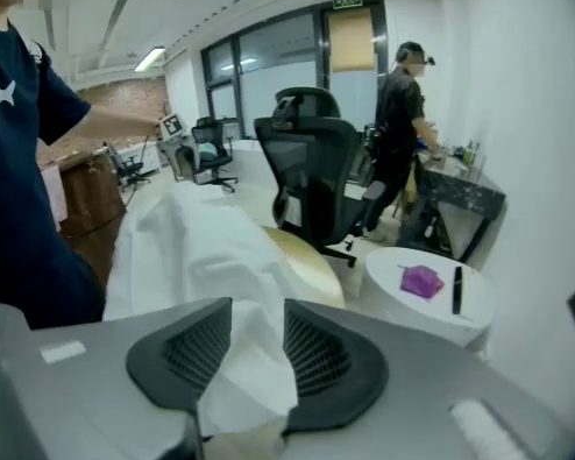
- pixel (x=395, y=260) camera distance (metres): 0.825
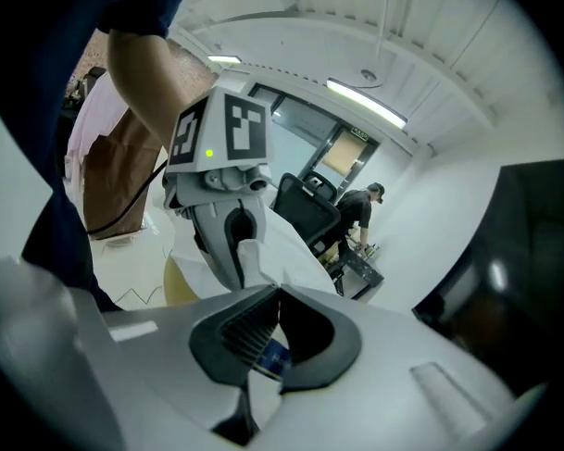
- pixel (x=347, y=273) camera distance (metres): 1.790
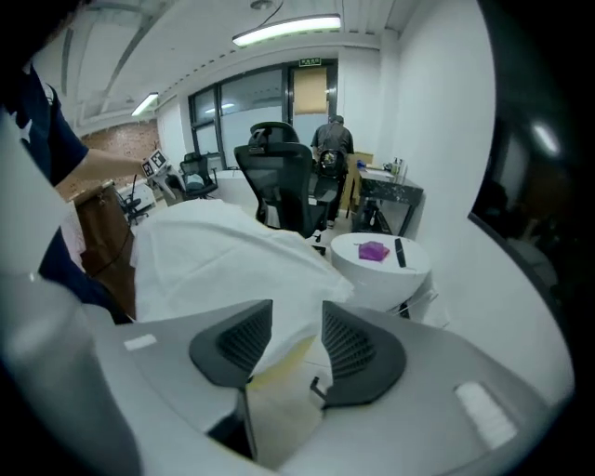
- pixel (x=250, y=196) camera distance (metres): 2.366
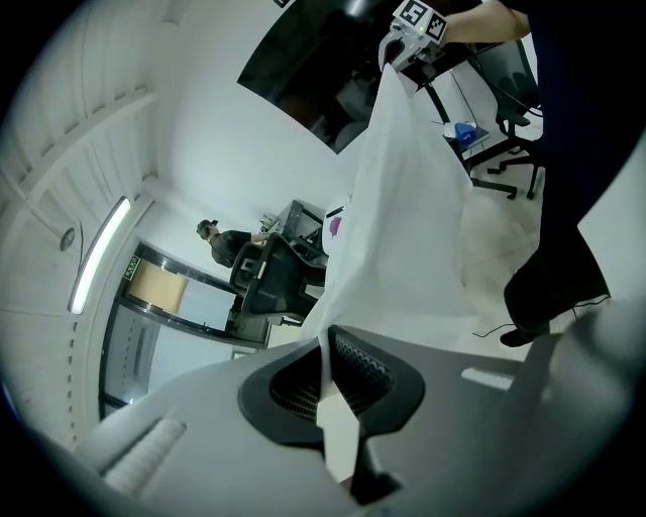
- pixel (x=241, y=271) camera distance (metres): 0.739
